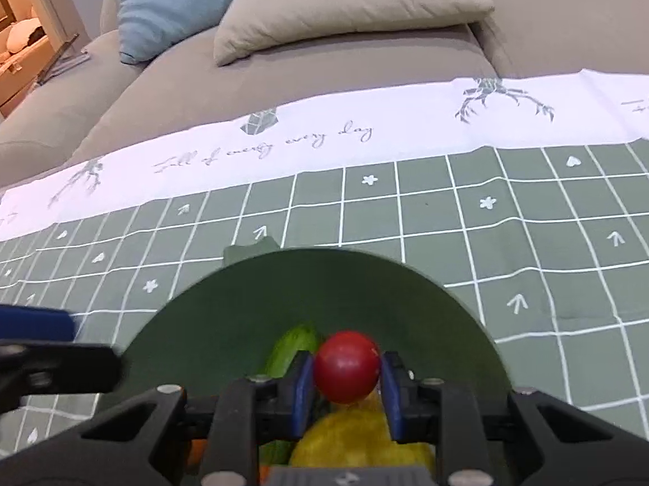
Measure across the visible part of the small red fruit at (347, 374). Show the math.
True size: about 2.6 cm
Edge pixels: (347, 331), (347, 404)
Apparent size = 404 - 331 = 73 px
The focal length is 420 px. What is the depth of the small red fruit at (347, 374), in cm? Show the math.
Distance from the camera = focal length * true size / apparent size = 420 * 2.6 / 73 = 15.0 cm
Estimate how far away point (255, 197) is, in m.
0.390
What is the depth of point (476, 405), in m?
0.084
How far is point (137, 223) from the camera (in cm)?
40.8
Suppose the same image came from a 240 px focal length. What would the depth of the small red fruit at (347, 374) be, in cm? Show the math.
Distance from the camera = focal length * true size / apparent size = 240 * 2.6 / 73 = 8.5 cm
